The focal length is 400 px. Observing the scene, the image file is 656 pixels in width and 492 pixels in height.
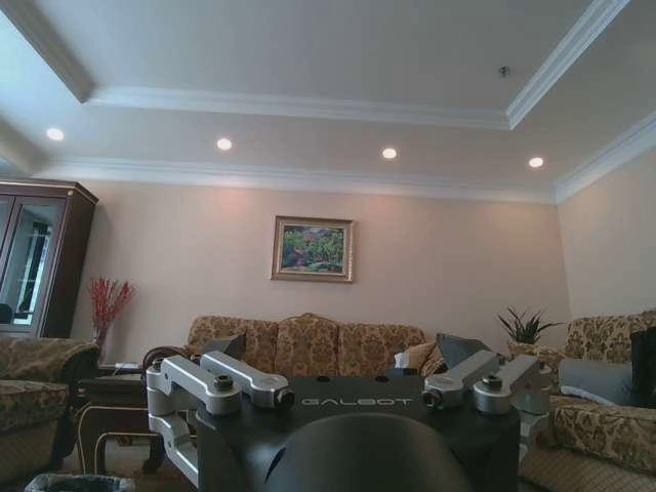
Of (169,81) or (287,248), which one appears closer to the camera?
(169,81)

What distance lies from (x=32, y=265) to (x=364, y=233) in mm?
3002

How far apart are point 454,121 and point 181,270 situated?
9.155 feet

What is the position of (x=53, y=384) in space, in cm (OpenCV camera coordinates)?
(-134.3, 67.7, 197.9)

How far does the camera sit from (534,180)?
165.08 inches

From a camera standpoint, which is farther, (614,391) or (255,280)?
(255,280)

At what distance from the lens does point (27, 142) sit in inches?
149.92

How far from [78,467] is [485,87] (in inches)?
140.48

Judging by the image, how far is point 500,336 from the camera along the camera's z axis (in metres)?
3.786

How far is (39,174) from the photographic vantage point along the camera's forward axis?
399.8 centimetres

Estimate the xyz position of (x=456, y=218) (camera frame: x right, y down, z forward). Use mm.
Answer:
(1376, -313, 4141)

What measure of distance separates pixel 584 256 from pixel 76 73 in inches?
182.42

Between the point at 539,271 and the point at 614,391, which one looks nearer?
the point at 614,391

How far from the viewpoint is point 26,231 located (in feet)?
11.443

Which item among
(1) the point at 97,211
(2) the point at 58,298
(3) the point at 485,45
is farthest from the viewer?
(1) the point at 97,211

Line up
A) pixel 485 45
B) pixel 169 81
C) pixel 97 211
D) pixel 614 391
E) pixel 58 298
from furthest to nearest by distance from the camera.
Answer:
pixel 97 211
pixel 58 298
pixel 169 81
pixel 485 45
pixel 614 391

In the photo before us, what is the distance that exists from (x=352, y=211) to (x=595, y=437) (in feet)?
9.448

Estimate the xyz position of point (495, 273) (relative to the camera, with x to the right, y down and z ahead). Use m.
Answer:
(1.718, 0.240, 3.991)

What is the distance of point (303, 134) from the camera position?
3.528 meters

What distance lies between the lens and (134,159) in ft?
13.310

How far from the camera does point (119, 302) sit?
3.638 m

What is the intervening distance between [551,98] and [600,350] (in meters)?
1.809

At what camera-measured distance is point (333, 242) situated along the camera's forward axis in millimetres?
3982
